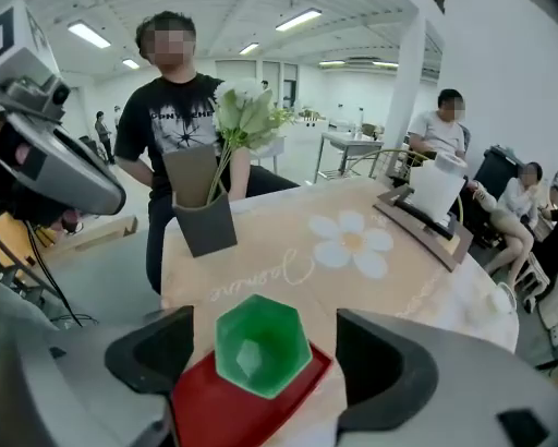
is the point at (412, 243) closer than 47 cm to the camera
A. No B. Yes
B
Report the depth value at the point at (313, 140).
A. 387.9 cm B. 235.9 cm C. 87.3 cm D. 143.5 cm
A
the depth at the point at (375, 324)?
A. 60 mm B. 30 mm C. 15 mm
A
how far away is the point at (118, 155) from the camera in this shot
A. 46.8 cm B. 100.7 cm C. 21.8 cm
A
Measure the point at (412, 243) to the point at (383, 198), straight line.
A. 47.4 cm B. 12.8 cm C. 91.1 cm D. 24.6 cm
B
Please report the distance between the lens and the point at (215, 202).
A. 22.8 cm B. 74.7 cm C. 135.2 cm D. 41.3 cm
A
